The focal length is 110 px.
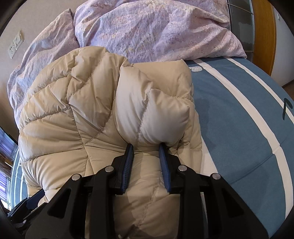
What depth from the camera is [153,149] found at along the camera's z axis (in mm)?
113

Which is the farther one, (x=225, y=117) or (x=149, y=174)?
(x=225, y=117)

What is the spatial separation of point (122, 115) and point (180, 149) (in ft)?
0.218

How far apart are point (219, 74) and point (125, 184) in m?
0.289

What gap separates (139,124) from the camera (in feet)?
0.319

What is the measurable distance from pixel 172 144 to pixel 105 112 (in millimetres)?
72

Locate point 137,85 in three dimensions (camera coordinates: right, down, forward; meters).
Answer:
(-0.008, -0.028, 0.089)

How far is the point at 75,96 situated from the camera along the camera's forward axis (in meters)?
0.092

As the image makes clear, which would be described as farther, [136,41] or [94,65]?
[136,41]

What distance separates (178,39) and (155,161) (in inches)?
11.53

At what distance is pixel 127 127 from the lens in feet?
0.336

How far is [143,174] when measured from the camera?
9.0cm

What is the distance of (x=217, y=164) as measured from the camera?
0.110 meters

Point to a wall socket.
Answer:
(16, 45)

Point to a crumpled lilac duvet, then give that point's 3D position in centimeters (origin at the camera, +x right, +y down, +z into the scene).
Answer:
(156, 29), at (2.5, -23.3, 22.6)

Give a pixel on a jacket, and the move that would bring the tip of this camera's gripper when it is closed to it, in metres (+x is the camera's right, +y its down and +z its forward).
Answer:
[158, 119], offset (0.008, -0.036, -0.041)

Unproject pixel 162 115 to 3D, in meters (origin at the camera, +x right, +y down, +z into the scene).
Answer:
(0.012, -0.003, 0.087)

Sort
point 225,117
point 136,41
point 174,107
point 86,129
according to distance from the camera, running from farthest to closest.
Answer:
1. point 136,41
2. point 225,117
3. point 86,129
4. point 174,107

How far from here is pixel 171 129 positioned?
0.092m

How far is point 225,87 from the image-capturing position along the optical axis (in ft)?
0.612
